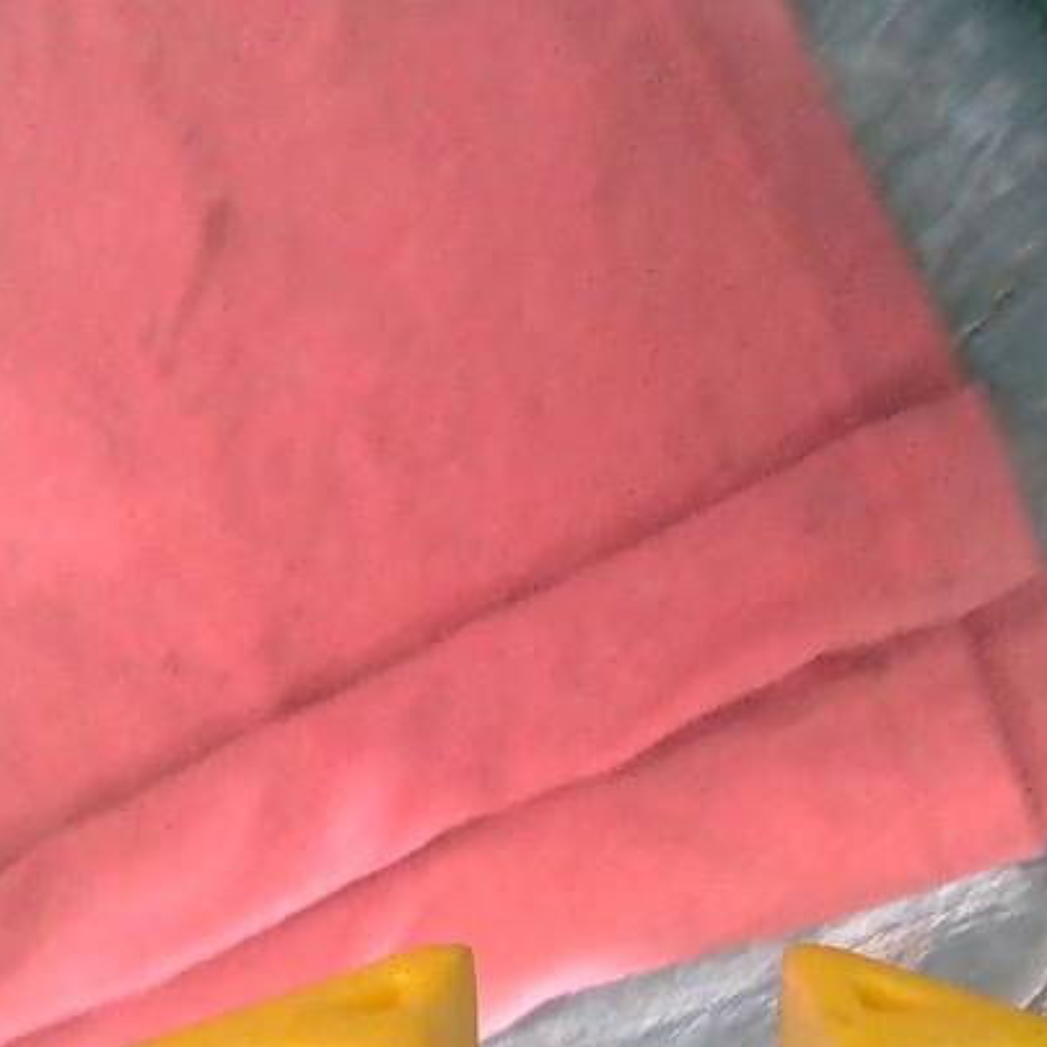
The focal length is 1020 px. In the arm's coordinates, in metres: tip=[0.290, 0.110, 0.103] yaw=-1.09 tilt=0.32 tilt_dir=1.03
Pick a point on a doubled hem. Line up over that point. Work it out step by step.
Doubled hem: at (636, 649)
Going straight down, the gripper lands at: (716, 721)
Gap right in the picture ≈ -0.015 m
Gap up in the picture ≈ 0.013 m
Picture right, in the arm's axes = (cos(yaw), sin(yaw)) = (cos(-1.09), sin(-1.09)) = (0.462, -0.887)
Picture up, in the arm's axes = (-sin(yaw), cos(yaw)) = (0.887, 0.462)
Move = gap right × picture right + gap up × picture up = -0.015 × (0.462, -0.887) + 0.013 × (0.887, 0.462) = (0.005, 0.019) m
Target = tip + move = (0.290, 0.110) + (0.005, 0.019) = (0.295, 0.129) m
Length of the move = √(0.005² + 0.019²) = 0.01965 m
Lined up before the move (within 0.02 m)? 0.01965 < 0.02, so yes
